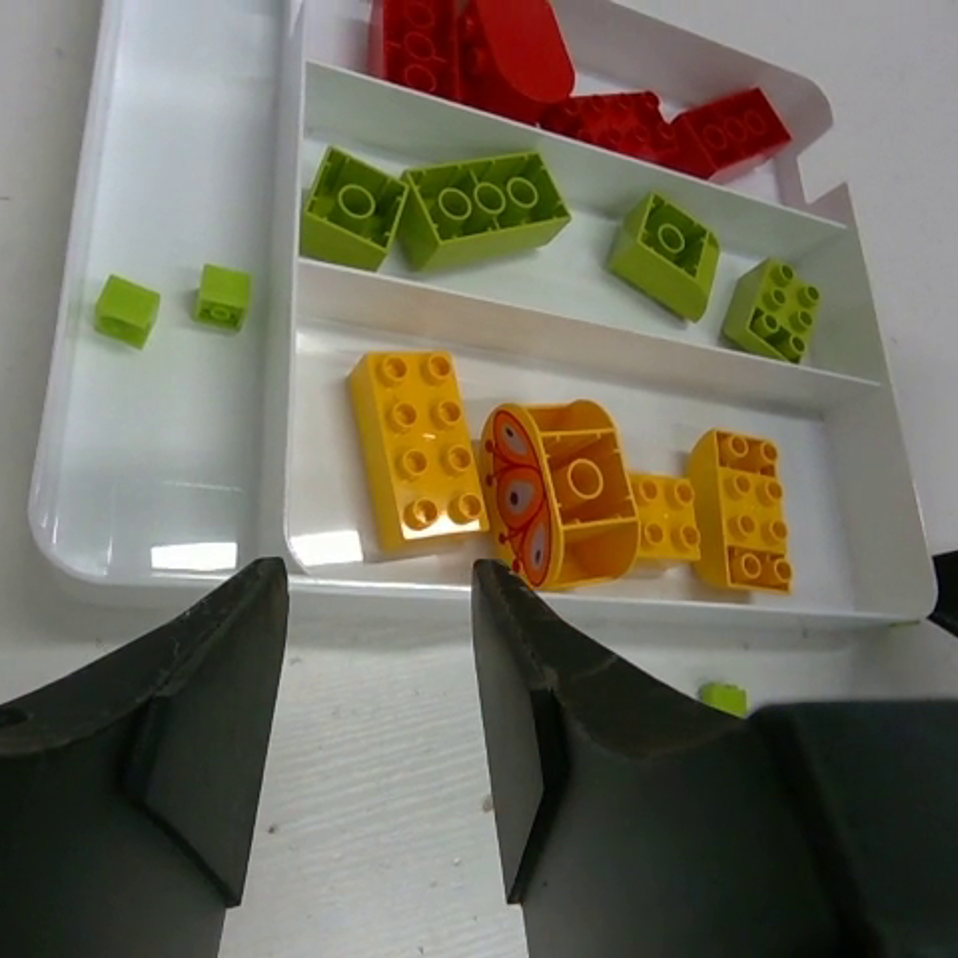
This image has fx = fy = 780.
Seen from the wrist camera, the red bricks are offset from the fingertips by 1.1 inches right.
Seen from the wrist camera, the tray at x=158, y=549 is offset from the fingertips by 2.8 inches left.
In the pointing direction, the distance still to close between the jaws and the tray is 2.1 inches.
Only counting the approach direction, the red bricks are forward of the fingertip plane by 9.5 inches.
